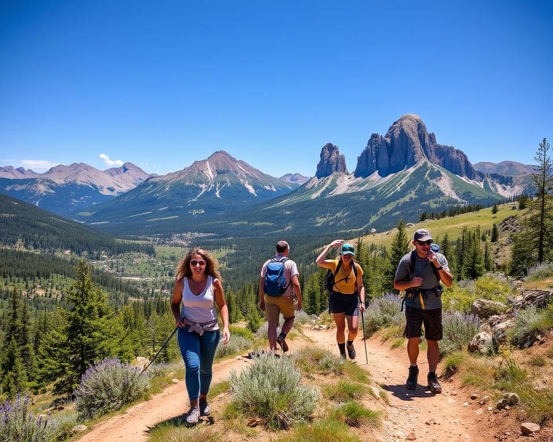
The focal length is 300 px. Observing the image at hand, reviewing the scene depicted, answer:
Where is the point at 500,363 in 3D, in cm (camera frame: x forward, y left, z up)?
(581, -428, -272)

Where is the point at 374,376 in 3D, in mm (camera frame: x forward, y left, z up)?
(7789, -2514, -3974)

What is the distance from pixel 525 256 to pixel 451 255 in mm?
33213

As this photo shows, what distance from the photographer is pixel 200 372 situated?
5.19m

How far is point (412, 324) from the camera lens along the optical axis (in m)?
6.45

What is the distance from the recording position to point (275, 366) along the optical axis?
5.53 m

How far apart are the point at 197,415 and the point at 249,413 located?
2.74 feet

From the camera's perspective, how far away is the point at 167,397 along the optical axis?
24.2 feet

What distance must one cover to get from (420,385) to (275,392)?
12.9 ft

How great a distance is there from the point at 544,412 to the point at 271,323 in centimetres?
500

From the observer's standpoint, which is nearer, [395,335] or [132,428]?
[132,428]

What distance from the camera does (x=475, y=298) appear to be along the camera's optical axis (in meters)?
11.0

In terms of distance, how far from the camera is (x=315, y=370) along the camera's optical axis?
689cm

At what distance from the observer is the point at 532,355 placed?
593cm

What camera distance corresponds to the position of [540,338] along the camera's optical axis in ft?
20.2

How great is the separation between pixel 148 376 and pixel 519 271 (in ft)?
108

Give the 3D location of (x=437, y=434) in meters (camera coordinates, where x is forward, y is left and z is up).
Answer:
(4.96, -2.63, -3.49)

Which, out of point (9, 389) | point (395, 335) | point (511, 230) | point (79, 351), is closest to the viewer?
point (395, 335)

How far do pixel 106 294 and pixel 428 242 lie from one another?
23196 mm

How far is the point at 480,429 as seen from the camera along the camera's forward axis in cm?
485

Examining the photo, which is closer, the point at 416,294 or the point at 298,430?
the point at 298,430

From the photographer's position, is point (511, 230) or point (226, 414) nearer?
point (226, 414)

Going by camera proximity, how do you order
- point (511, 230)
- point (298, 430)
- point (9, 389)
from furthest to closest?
1. point (511, 230)
2. point (9, 389)
3. point (298, 430)
